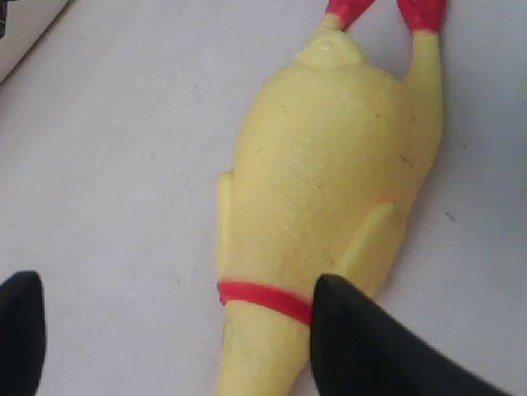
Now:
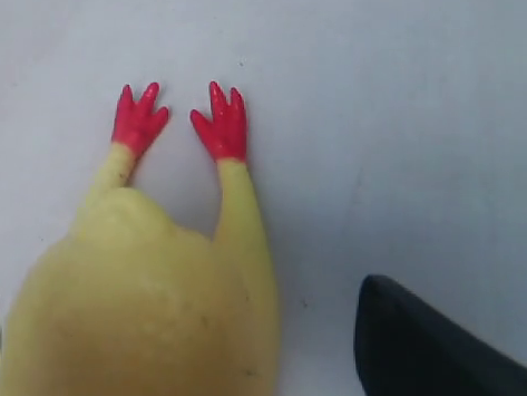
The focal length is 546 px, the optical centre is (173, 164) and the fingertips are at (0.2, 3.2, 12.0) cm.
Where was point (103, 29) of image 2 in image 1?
out of view
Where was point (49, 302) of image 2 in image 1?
[276, 94]
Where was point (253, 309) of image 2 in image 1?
[417, 128]
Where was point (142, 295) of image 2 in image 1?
[338, 94]
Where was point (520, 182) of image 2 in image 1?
out of view
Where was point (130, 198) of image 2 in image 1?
[338, 37]
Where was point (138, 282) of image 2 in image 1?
[336, 87]
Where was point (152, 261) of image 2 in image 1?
[347, 76]
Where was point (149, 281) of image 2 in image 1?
[344, 87]
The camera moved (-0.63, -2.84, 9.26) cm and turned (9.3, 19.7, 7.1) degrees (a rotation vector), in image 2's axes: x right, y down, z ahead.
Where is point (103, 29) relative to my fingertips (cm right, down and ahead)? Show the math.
In image 1: out of view, so can't triangulate
Depth ≈ 32.5 cm
Right of the camera = (x - centre x) * depth / focal length = (103 - 173) * 32.5 / 546 = -4.2 cm
Down from the camera = (y - centre y) * depth / focal length = (29 - 164) * 32.5 / 546 = -8.0 cm
Offset = (right, down, depth) - fingertips = (-4.2, -8.0, 32.5) - (0.2, 3.2, 12.0) = (-4.4, -11.2, 20.5) cm
Between the fingers? no
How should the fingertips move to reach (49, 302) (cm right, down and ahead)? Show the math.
In image 1: (276, 94)
Lens distortion: small
Without the rotation = (276, 94) rotated by (-9.3, -19.7, -7.1) degrees = (83, 183)
Shift in y = 183 - 302 = -119 px
Pixels from centre = 183 - 164 = 19 px
Depth = (focal length * move down - pixels from centre * move ahead) / shift = (546 * (-2.84) - 19 * 9.26) / (-119) = (-1550.64 - 175.94) / (-119) = -1726.58 / (-119) = 14.5 cm
Right of the camera = (x - centre x) * depth / focal length = (49 - 173) * 14.5 / 546 = -3.3 cm
Down from the camera = (y - centre y) * depth / focal length = (302 - 164) * 14.5 / 546 = 3.7 cm
Offset = (right, down, depth) - fingertips = (-3.3, 3.7, 14.5) - (0.2, 3.2, 12.0) = (-3.5, 0.5, 2.5) cm
Between the fingers? no
